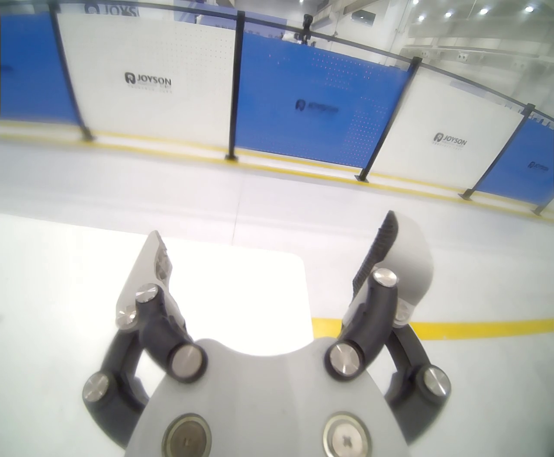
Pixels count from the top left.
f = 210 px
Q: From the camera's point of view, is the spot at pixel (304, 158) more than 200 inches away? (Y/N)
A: N
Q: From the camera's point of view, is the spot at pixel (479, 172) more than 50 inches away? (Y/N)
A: Y
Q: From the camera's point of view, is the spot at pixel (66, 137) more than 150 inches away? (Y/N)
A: N
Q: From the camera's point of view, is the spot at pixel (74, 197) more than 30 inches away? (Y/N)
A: Y
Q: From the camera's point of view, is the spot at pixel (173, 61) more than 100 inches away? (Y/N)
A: N
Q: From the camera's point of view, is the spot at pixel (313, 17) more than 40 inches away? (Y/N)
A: Y
